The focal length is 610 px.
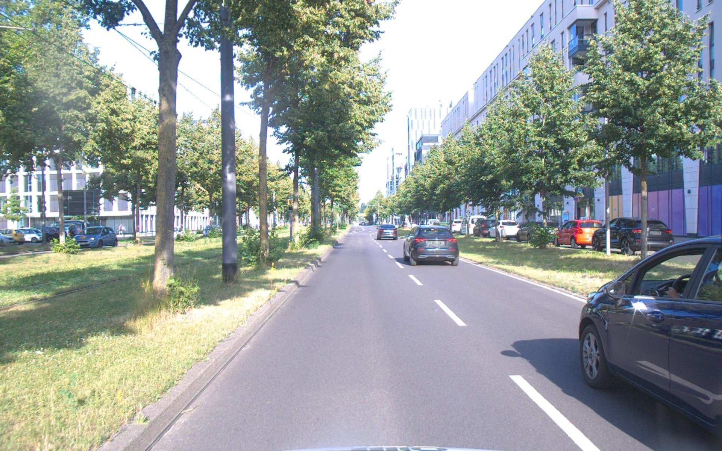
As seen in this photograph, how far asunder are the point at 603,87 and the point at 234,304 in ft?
46.5

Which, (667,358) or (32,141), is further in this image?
(32,141)

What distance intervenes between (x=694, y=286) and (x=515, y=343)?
309 cm

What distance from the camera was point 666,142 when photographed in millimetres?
17808

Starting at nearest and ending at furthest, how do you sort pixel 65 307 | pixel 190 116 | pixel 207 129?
pixel 65 307 < pixel 190 116 < pixel 207 129

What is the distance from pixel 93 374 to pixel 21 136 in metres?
25.3

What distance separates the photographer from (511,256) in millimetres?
25409

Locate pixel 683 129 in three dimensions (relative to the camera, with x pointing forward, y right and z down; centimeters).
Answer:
(1702, 886, -246)

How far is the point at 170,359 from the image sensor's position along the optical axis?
596 centimetres

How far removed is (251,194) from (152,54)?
68.7 metres

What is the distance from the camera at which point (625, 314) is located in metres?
5.18

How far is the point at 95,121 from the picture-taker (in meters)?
28.5

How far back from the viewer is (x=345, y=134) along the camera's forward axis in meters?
26.1

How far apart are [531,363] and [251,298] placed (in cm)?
576

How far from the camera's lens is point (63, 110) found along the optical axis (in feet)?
96.5

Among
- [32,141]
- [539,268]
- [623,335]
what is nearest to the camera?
[623,335]

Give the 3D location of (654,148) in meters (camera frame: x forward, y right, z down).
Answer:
(18.73, 8.88, -2.17)

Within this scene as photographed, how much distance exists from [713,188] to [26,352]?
4020 centimetres

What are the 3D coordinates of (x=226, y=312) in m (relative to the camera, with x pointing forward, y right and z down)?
(9.14, -2.11, 1.30)

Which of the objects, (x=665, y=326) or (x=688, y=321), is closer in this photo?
(x=688, y=321)

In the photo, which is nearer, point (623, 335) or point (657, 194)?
point (623, 335)

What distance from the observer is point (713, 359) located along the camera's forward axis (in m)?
3.84

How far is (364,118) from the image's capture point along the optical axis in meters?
26.9
